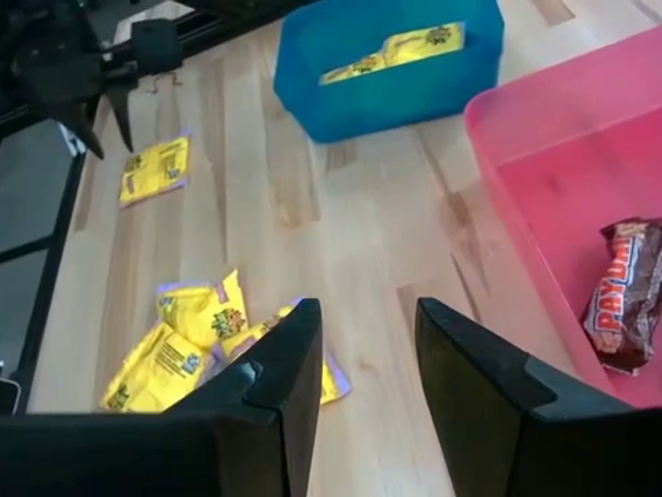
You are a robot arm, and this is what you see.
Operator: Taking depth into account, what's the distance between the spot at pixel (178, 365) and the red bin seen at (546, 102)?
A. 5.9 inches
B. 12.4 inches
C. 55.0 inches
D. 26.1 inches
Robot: B. 12.4 inches
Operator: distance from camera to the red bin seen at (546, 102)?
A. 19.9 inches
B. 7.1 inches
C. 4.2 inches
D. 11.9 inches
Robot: D. 11.9 inches
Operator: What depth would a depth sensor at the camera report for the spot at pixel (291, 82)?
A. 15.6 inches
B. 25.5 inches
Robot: A. 15.6 inches
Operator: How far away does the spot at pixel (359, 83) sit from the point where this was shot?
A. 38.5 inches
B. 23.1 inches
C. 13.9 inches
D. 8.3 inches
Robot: C. 13.9 inches
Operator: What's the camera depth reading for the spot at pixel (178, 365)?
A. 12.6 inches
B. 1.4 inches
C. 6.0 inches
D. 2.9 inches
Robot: A. 12.6 inches
